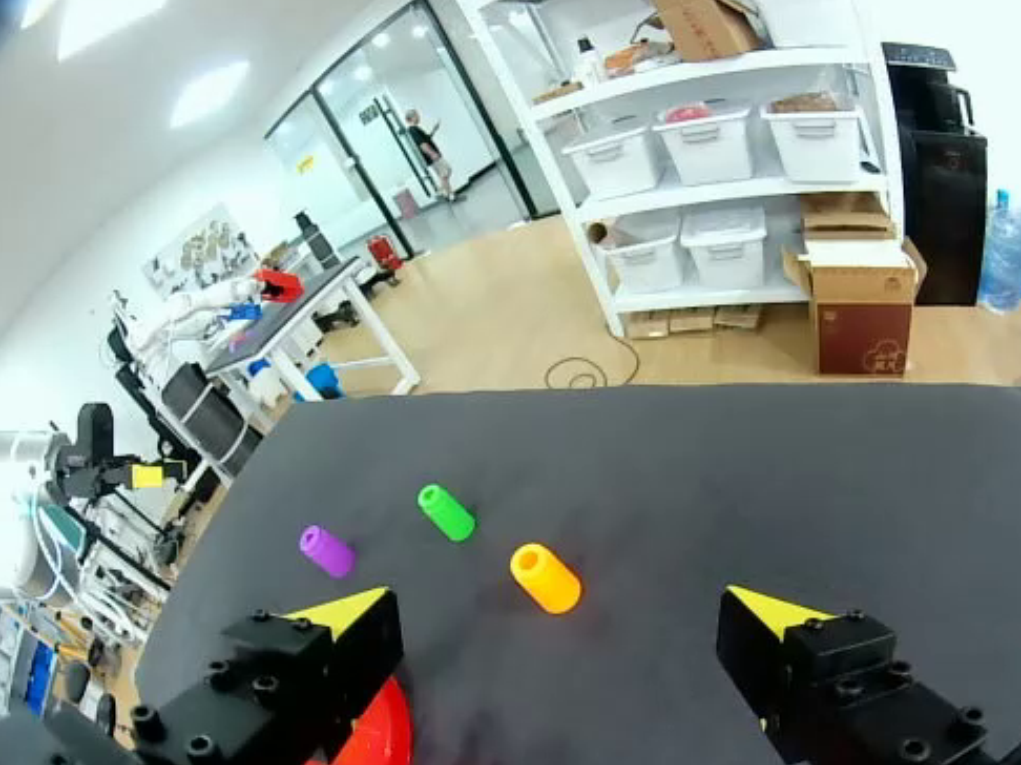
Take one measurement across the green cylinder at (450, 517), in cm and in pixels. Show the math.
Real size ≈ 5.9 cm
Endpoints: (422, 489), (468, 535)
Size in pixels = sqrt((468 - 422)^2 + (535 - 489)^2) = 65 px
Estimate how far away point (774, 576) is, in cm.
26.6
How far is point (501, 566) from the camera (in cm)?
35.7
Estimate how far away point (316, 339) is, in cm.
321.6
